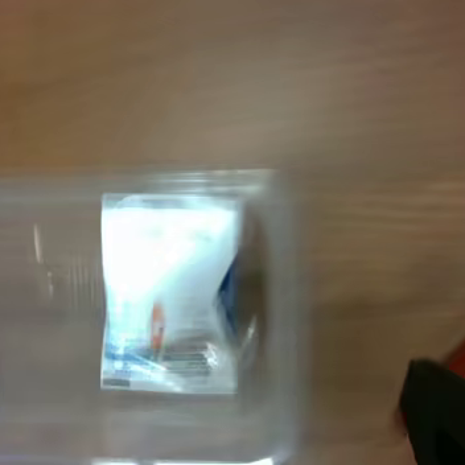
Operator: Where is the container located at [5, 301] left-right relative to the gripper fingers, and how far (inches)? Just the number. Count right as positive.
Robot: -5.0
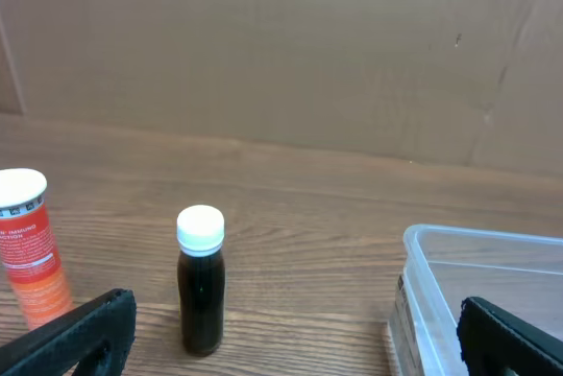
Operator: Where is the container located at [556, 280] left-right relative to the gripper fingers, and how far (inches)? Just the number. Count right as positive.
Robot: 8.9
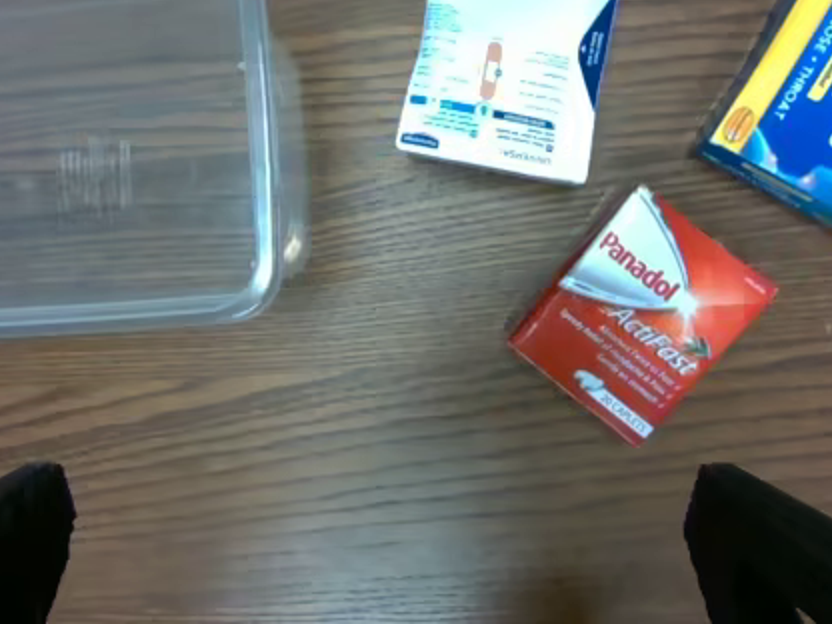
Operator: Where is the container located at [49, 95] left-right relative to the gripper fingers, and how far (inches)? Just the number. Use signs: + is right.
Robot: -6.6
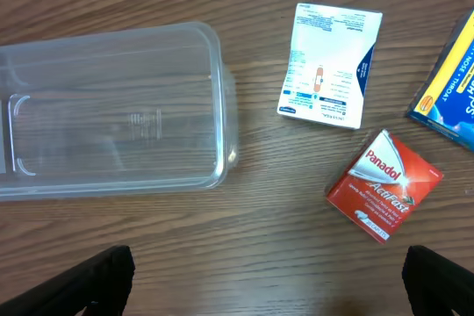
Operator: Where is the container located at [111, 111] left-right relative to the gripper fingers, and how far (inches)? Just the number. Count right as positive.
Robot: -7.3
